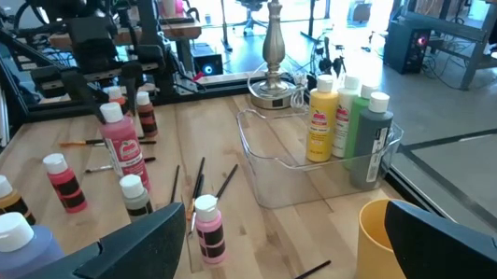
**From the wrist cam's point of view, where is the white cap at pixel 7,230 relative to the gripper's aim, horizontally and vertically? Give it in millimetres.**
left: 222 and down: 80

**Would moving the gripper 50 millimeters in its pointing direction leave it still before the white cap at pixel 7,230?**
Yep.

**On which side, left or right, of the fingers is the yellow paint bottle?**
right

**Looking down the gripper's axis, how far ahead of the tips is the yellow paint bottle? Give it in millimetres.**
432

